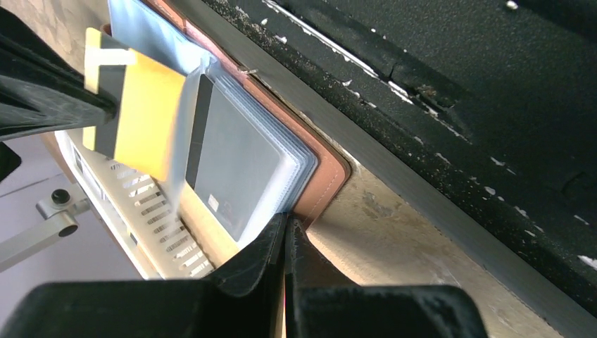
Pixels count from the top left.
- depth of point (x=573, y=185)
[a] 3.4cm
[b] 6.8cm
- [b]
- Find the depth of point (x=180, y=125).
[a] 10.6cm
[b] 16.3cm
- [b]
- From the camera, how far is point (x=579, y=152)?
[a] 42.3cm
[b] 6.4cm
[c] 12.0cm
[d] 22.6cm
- [b]
